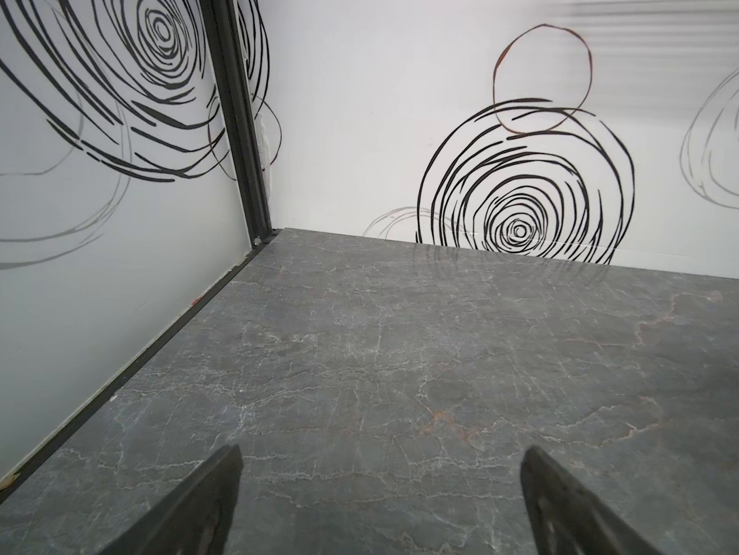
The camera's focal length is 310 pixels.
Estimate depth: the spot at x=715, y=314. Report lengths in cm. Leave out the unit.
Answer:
34.4
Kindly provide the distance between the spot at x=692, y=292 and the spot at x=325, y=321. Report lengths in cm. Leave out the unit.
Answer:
46.4
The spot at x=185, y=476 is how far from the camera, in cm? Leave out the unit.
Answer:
20.7
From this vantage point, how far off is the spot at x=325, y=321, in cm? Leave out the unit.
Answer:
33.0
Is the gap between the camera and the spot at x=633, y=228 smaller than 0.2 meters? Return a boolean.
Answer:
False
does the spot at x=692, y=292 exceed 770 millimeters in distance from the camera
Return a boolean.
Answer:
False
